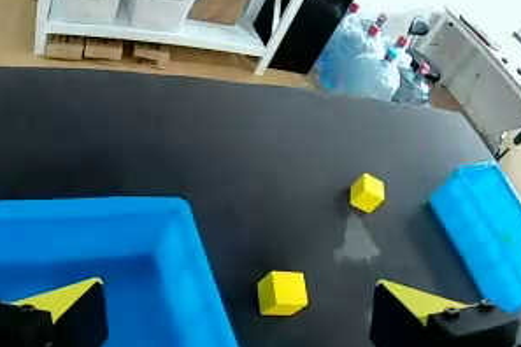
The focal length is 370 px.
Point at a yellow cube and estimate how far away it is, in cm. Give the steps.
Position in the image: (281, 291)
Edge pixels: (258, 293), (306, 293)
Size in pixels = 306 - 258 = 48 px
Physical size ≈ 4.0 cm
Distance = focal length × physical size / size in pixels = 370 × 4.0 / 48 = 30.8 cm
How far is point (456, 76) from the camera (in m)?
3.020
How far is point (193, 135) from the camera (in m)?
0.399
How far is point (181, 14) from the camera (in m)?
1.493
